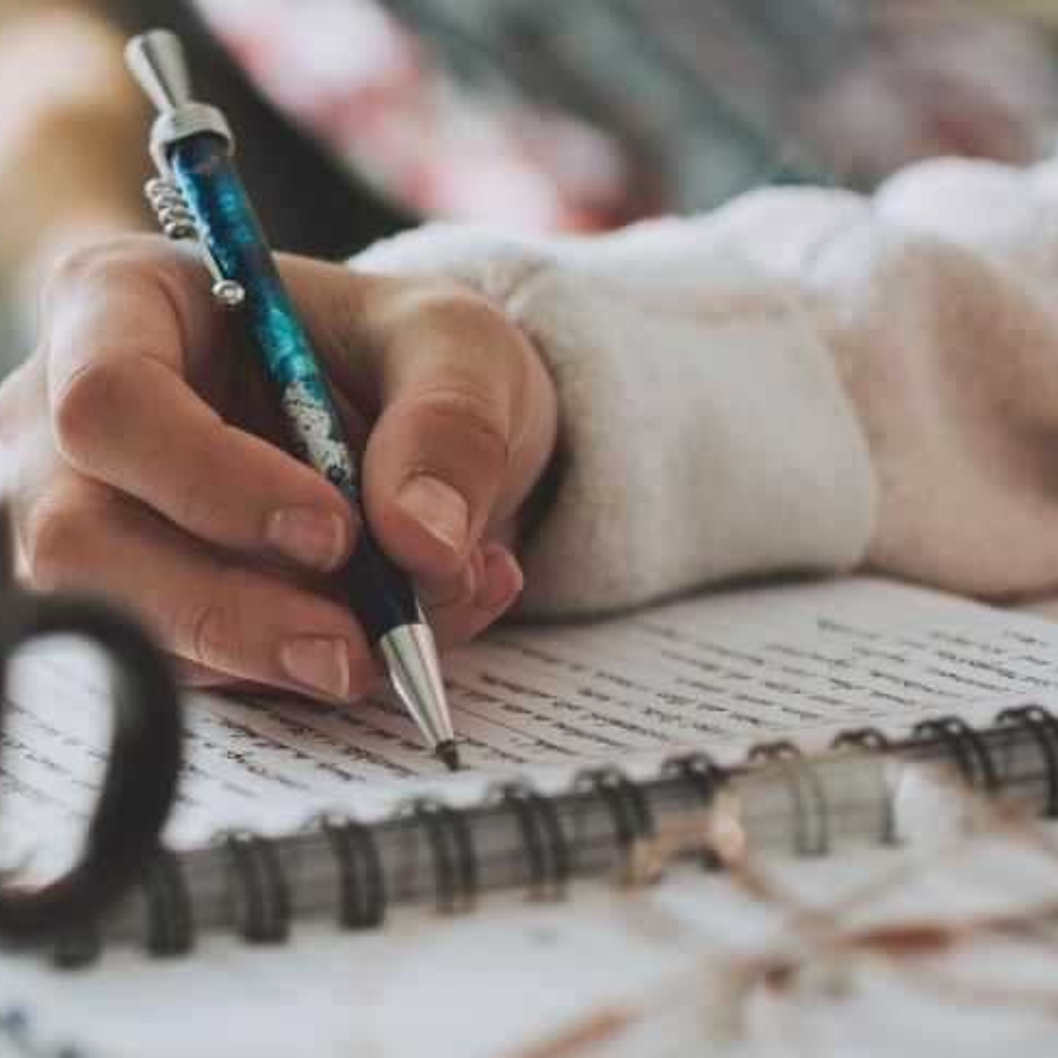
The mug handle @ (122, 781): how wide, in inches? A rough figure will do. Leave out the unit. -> 1
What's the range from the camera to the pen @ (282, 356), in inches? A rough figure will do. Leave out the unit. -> 18
